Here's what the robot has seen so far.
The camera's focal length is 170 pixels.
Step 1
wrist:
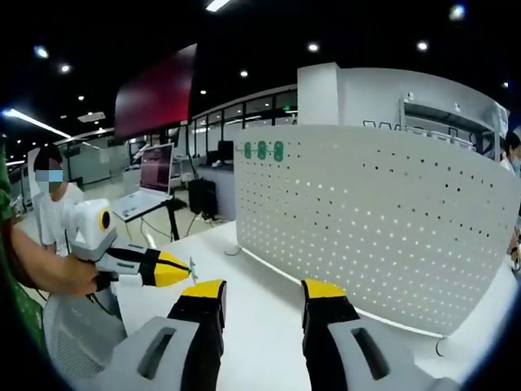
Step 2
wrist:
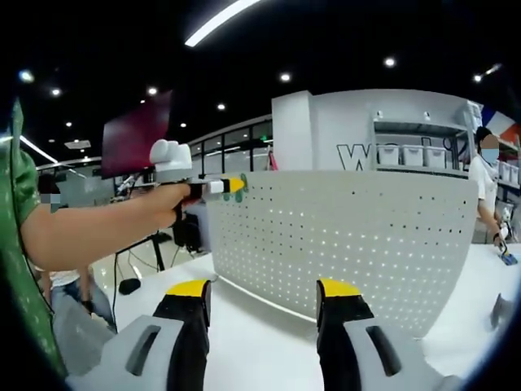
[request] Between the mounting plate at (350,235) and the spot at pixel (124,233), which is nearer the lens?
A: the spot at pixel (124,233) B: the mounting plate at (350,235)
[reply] A
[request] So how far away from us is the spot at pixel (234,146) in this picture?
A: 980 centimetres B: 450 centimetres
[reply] B
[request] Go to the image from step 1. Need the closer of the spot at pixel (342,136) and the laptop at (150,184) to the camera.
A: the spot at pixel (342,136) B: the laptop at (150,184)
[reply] A
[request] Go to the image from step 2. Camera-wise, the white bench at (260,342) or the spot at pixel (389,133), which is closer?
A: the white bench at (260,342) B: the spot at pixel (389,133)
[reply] A
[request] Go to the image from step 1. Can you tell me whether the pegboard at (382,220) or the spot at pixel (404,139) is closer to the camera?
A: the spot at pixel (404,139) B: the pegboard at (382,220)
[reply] A
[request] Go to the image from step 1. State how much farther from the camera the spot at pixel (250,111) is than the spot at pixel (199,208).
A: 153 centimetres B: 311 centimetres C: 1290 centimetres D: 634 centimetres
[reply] A
